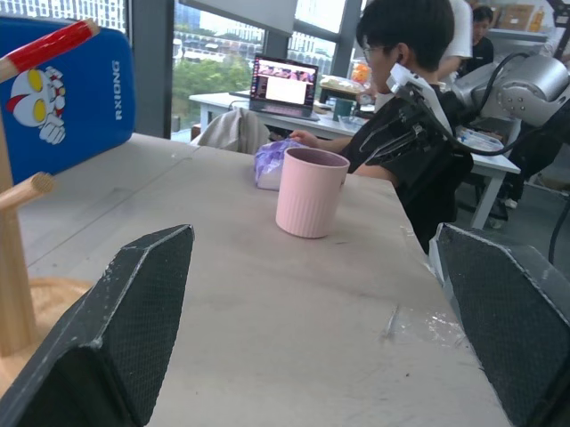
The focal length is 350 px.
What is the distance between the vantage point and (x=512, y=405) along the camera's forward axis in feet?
0.221

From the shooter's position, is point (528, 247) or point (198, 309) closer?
point (528, 247)

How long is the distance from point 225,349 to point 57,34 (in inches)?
8.25

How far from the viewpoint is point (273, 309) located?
0.963ft

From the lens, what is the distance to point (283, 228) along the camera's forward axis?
0.426m

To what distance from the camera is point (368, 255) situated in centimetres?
40.2

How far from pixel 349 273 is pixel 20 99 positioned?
38.6 cm

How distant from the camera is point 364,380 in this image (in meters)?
0.239

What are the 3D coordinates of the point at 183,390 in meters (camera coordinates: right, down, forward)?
(-0.062, 0.107, 0.211)

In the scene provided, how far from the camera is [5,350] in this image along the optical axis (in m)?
0.196

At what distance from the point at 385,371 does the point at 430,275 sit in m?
0.169

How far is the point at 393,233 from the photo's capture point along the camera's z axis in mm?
470

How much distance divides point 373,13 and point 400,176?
1.337 feet

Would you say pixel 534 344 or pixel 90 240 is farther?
pixel 90 240

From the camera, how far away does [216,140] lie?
1138 mm

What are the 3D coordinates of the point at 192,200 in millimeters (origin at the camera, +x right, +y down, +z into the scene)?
(-123, -18, 464)

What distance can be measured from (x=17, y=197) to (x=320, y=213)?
11.86 inches

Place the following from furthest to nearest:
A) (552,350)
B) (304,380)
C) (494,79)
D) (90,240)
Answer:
(494,79) → (90,240) → (304,380) → (552,350)

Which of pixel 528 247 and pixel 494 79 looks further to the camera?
pixel 494 79

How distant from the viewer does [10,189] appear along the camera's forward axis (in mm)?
153

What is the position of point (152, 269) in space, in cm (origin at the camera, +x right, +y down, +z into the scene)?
(-2.8, 1.1, 7.3)

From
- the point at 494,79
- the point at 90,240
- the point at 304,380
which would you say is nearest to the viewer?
the point at 304,380

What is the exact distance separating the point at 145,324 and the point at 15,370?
180 mm
